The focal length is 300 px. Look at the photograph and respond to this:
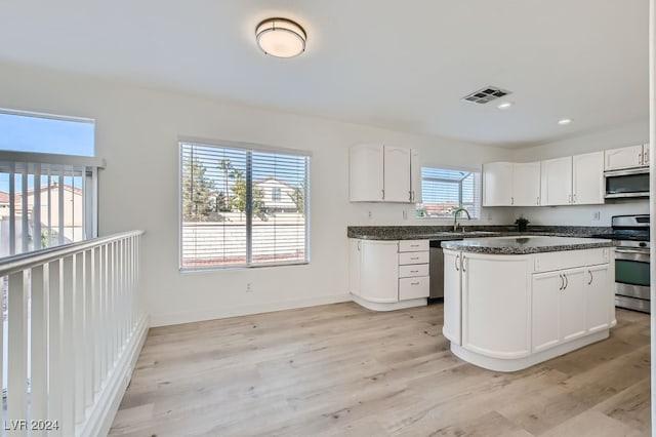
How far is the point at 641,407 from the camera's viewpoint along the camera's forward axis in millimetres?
1771

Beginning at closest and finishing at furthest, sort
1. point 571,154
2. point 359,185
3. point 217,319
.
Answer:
point 217,319 → point 359,185 → point 571,154

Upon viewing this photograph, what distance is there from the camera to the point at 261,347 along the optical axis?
2.61 metres

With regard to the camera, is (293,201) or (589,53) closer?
(589,53)

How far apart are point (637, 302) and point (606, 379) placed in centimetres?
235

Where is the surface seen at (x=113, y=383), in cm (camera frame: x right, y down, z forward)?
(-122, 94, 170)

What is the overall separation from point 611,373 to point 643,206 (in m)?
3.14

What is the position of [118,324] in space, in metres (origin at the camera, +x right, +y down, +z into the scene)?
(-1.42, 0.72, 2.03)

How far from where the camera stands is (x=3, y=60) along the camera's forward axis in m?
2.44

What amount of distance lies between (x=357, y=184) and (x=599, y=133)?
3720mm

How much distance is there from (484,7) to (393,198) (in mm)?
2467

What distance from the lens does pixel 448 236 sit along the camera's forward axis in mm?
4051

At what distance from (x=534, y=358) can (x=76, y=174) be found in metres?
4.13

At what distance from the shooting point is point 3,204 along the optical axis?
2.27m

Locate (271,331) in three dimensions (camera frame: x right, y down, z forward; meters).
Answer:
(-0.56, 1.12, 2.94)

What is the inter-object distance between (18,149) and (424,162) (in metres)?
4.68

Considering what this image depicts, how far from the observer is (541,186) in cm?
486

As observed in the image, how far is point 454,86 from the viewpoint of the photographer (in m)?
2.90

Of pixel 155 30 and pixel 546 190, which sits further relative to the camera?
pixel 546 190

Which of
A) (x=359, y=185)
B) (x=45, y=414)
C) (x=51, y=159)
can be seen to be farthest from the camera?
(x=359, y=185)

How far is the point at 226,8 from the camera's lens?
6.06ft

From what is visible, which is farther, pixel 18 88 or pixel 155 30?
pixel 18 88

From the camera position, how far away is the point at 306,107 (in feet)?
11.3
